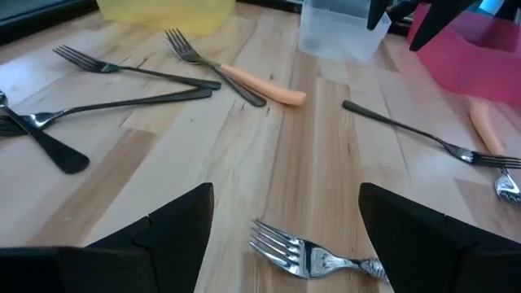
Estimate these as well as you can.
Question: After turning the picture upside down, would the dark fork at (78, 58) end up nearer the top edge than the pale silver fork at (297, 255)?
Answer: no

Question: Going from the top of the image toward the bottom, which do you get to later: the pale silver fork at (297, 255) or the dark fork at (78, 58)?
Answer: the pale silver fork

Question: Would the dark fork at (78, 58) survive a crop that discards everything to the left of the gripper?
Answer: no

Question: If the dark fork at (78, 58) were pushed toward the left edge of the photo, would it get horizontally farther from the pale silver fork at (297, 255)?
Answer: yes

